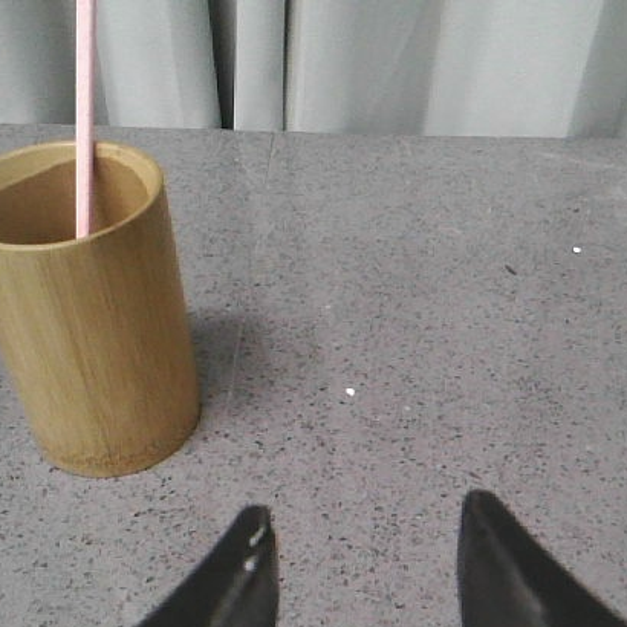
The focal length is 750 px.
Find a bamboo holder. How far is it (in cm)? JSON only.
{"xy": [86, 314], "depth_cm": 28.3}
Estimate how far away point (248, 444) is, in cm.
36.7
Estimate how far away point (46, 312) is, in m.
0.279
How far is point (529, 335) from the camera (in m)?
0.437
